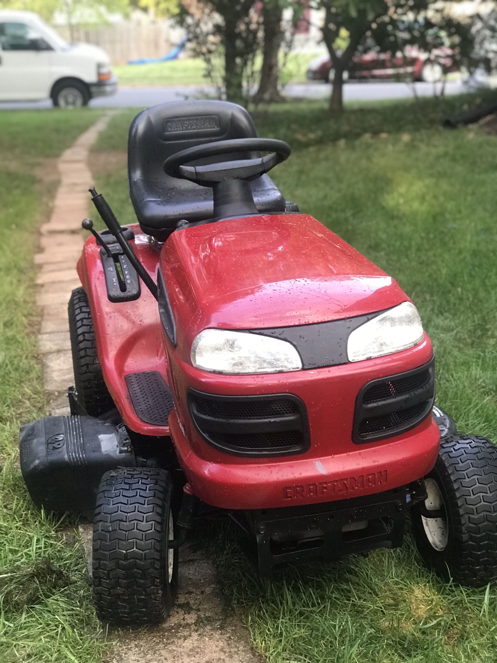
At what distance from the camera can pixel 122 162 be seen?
28.3ft

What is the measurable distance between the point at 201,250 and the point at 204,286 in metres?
0.20

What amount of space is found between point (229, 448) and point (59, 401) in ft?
5.67

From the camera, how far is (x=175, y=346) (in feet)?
6.24

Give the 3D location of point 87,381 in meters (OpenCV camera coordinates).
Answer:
(-0.58, 0.18, 2.67)

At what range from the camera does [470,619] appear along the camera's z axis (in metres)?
2.01

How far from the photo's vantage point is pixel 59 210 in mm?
6777

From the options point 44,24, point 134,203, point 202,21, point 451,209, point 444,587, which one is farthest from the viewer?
point 44,24

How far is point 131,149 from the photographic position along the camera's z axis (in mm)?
2979

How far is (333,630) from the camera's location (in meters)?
1.96

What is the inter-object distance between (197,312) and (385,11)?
6.97m

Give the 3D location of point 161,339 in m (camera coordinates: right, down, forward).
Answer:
(-0.29, 0.03, 2.51)

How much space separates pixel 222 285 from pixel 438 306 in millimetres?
2434

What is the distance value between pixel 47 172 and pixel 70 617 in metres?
7.08

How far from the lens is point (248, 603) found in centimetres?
210

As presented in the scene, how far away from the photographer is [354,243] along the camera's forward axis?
5086 mm

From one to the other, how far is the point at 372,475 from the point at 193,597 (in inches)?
29.1

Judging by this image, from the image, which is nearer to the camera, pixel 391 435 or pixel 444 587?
pixel 391 435

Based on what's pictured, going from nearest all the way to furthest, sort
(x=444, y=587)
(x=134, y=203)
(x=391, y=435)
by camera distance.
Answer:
(x=391, y=435)
(x=444, y=587)
(x=134, y=203)

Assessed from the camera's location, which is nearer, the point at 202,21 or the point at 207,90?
the point at 202,21

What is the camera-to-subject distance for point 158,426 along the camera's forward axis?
214 cm

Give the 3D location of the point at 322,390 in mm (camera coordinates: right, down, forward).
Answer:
(167, 133, 1677)

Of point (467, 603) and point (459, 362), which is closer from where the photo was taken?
point (467, 603)
